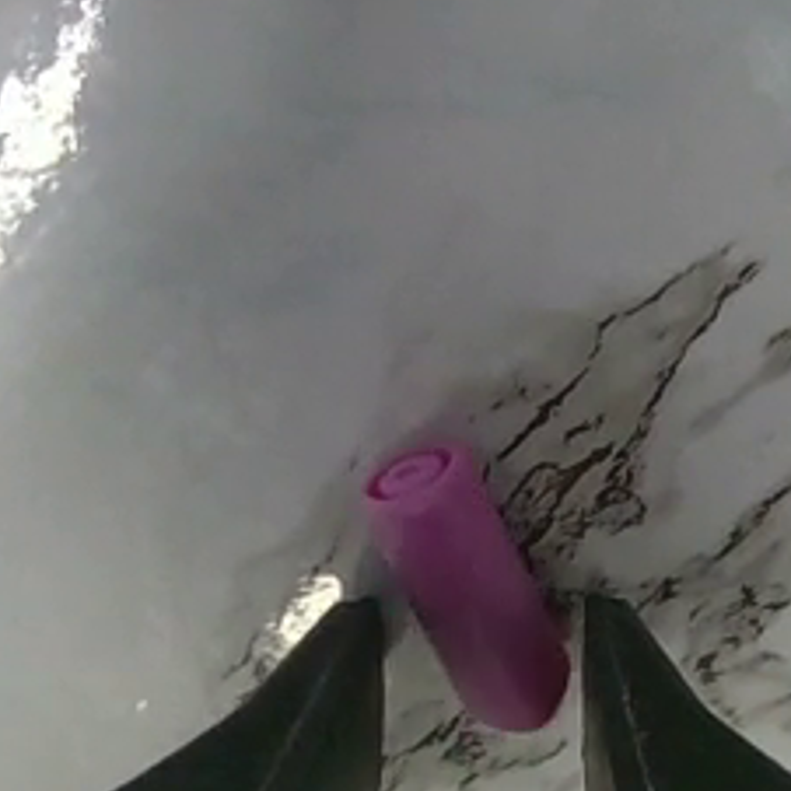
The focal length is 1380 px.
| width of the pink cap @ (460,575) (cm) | 1.3 |
